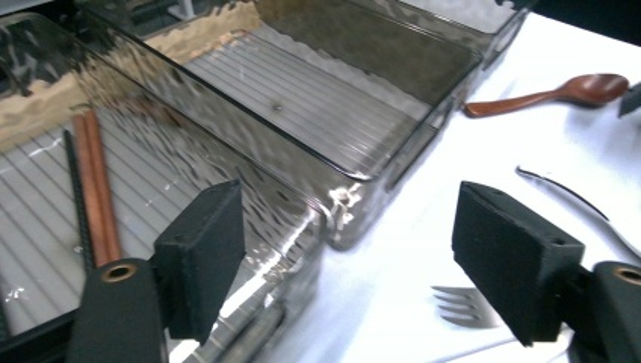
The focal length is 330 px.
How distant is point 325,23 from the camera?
1.006 ft

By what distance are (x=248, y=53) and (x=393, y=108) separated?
161mm

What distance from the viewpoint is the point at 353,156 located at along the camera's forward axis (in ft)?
0.860

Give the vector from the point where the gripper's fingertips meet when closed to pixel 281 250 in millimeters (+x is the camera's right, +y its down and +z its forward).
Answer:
(-33, 34, 85)

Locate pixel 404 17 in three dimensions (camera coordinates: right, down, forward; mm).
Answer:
(68, -134, 267)

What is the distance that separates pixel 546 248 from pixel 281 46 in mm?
335

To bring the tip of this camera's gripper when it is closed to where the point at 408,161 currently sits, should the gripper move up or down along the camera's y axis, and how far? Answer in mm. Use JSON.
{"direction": "up", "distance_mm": 21}

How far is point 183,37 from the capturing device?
0.320 metres

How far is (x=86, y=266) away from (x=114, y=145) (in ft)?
0.327

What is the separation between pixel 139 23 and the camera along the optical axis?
283 mm

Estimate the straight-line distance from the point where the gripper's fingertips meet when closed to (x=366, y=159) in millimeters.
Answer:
152

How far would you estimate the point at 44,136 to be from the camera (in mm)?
249

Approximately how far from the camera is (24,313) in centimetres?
17.5

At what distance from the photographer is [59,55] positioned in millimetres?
243

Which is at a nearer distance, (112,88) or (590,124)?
(112,88)

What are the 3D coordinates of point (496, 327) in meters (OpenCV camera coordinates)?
(0.103, 0.085, 0.190)

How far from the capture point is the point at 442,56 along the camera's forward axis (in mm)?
260

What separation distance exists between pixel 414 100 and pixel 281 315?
0.745 feet

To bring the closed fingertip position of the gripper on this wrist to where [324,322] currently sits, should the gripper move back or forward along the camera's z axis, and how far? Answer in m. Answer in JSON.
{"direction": "forward", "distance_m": 0.072}

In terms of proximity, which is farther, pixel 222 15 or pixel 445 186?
pixel 222 15

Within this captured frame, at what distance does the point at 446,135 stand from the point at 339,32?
0.446 feet

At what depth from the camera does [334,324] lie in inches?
7.31

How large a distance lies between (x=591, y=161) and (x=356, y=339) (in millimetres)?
261

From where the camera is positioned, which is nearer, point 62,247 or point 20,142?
point 62,247

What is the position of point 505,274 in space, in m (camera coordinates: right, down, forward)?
(0.044, 0.022, 0.077)

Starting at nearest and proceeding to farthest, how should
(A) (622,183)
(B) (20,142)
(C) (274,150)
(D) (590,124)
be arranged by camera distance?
(C) (274,150) < (B) (20,142) < (A) (622,183) < (D) (590,124)

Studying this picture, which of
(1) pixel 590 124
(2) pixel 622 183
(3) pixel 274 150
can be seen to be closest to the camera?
(3) pixel 274 150
